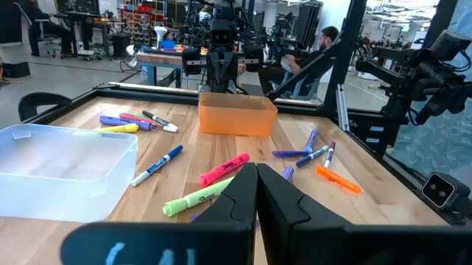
Along the approach vector, what's the offset from the TCP to the green marker located at x=174, y=206? Roughly is fine. 16 centimetres
Does the pink marker located at x=209, y=177 lie left or right of the jaws? Left
How far should the hand move laterally to line up with the green marker located at x=174, y=206? Roughly is fine. 9 centimetres to the left
Along the gripper's pointing direction, would the pink marker located at x=209, y=177 lie beyond a 50 centimetres advance? (Y/N) N
